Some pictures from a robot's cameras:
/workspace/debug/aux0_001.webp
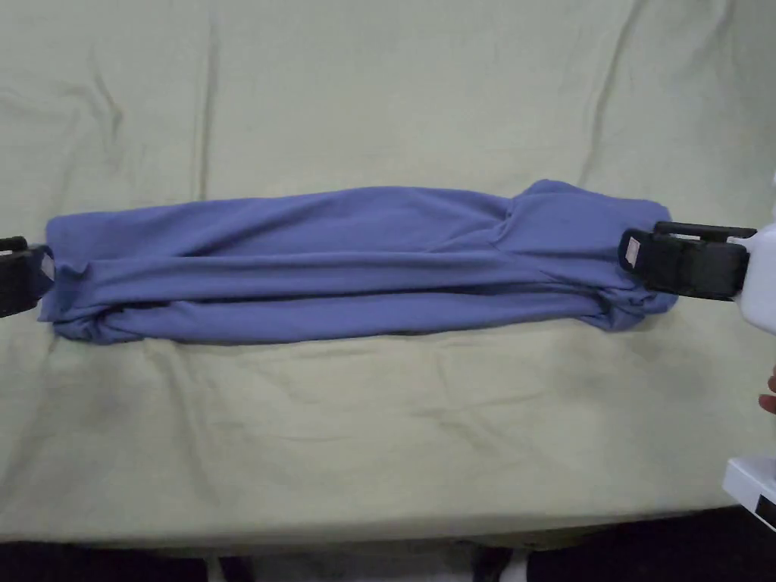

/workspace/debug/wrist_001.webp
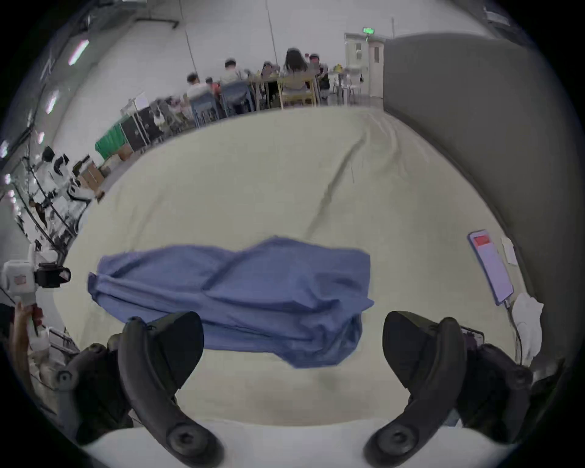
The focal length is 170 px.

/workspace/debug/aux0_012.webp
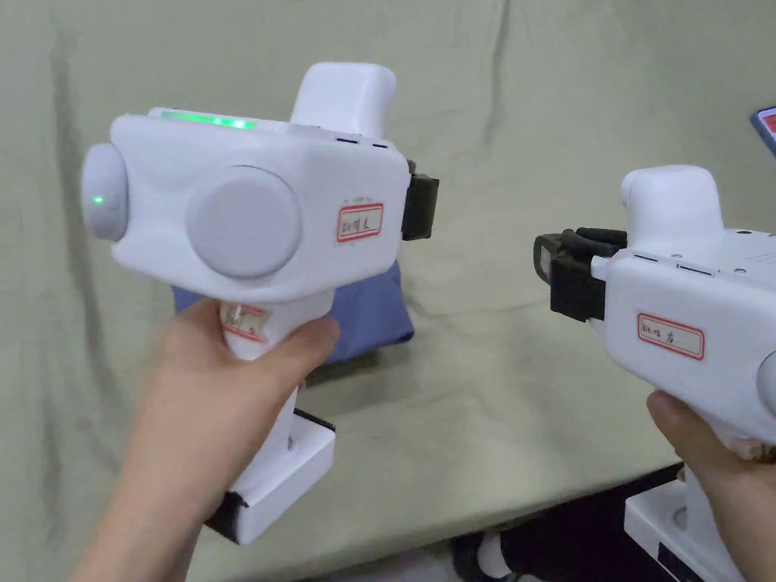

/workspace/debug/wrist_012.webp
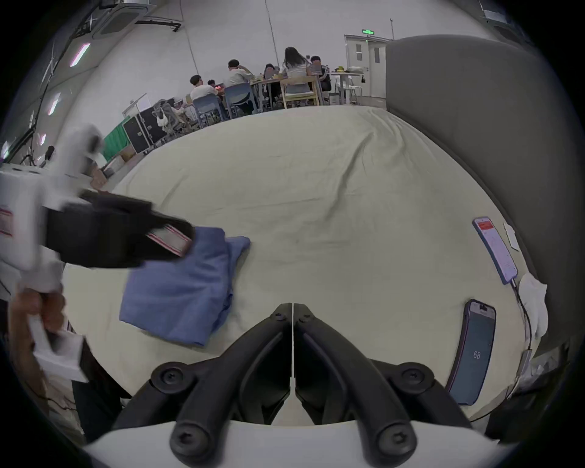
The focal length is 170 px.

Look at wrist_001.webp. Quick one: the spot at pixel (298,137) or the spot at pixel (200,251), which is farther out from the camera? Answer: spot at pixel (298,137)
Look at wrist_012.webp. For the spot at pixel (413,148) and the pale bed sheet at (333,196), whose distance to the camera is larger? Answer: spot at pixel (413,148)
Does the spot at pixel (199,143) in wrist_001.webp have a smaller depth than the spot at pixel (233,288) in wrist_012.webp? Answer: no
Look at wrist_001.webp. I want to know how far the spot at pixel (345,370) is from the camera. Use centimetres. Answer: 16.6
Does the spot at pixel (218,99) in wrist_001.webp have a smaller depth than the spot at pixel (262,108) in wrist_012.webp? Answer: yes
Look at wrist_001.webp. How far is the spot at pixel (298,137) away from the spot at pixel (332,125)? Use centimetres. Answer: 18.9
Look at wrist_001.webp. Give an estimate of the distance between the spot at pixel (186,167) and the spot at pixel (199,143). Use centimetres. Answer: 31.5
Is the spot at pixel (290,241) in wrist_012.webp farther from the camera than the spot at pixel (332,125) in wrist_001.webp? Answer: no
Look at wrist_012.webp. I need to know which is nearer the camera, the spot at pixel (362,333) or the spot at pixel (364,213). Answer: spot at pixel (362,333)
